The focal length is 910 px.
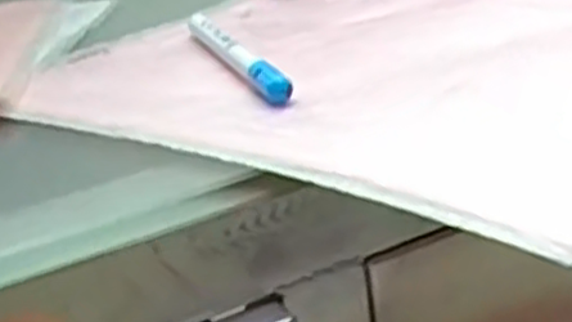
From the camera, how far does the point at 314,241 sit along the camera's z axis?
0.877 ft

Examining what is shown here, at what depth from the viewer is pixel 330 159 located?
0.812 ft

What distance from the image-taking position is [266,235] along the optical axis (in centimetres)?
26.3

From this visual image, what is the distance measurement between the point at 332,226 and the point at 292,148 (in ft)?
0.087

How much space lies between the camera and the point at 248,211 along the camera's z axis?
0.839ft

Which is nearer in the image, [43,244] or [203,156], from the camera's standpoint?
[43,244]

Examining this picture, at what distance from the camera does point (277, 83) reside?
296 mm

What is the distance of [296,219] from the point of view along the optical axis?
0.858 ft

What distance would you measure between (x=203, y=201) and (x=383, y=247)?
65mm

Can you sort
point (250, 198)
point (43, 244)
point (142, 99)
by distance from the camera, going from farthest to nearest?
point (142, 99) > point (250, 198) > point (43, 244)

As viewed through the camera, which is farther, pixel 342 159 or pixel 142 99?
pixel 142 99

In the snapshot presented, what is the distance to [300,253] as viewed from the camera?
0.268 metres

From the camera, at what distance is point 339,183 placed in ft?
0.757

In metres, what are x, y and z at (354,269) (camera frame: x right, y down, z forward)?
(0.021, 0.033, 0.277)

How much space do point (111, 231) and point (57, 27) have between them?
274 millimetres

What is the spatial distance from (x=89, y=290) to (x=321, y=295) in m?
0.072

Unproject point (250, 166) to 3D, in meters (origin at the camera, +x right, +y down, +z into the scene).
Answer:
(-0.010, 0.002, 0.249)

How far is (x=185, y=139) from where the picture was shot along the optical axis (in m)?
0.279

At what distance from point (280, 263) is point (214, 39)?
0.444ft

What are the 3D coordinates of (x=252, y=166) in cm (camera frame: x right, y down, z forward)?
(-0.9, 0.2, 24.9)

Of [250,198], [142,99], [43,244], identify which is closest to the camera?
[43,244]

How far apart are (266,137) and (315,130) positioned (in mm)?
15

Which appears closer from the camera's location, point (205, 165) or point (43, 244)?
point (43, 244)
